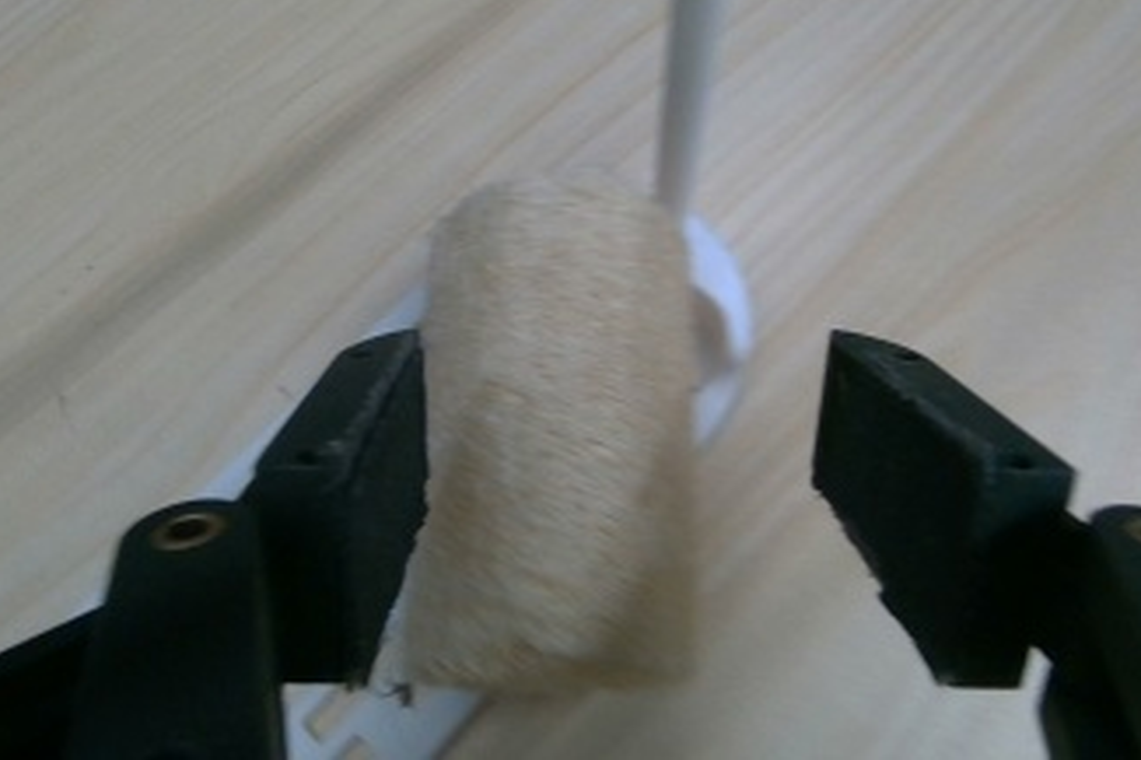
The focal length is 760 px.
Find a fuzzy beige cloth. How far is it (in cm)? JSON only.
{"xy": [547, 569], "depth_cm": 11.9}
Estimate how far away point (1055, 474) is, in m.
0.07
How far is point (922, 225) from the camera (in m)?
0.18
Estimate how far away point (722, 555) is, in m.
0.15
